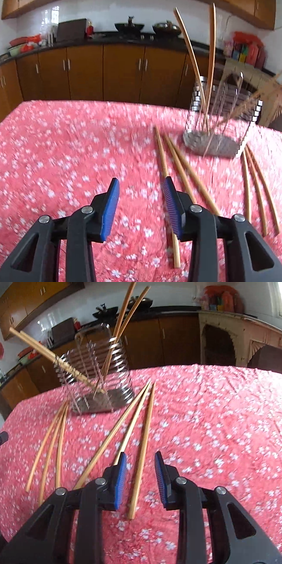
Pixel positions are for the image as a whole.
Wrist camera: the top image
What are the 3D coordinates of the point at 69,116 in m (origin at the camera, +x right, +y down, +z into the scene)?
(-0.170, -0.058, 0.319)

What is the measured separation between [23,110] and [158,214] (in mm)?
435

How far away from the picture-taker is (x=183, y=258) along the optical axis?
0.414 feet

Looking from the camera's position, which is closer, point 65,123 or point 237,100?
point 237,100

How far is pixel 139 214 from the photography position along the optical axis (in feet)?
0.554

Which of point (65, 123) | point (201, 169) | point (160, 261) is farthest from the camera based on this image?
point (65, 123)

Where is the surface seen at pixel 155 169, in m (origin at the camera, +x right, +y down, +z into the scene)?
(0.024, 0.045, 0.229)

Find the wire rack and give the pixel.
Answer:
(219,123)

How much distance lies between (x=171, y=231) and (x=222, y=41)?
2.155m

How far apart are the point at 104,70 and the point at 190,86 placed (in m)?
0.847

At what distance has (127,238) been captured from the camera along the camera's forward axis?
5.68 inches

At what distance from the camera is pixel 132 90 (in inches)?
54.79

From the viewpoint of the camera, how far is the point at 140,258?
0.125m

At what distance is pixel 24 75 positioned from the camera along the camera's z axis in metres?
1.202

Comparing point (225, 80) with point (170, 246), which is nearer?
point (170, 246)

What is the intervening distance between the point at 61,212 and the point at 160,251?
0.131 metres

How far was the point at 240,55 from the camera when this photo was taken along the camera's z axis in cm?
128.6

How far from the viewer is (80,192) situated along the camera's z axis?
182mm

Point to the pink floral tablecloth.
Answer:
(47,156)
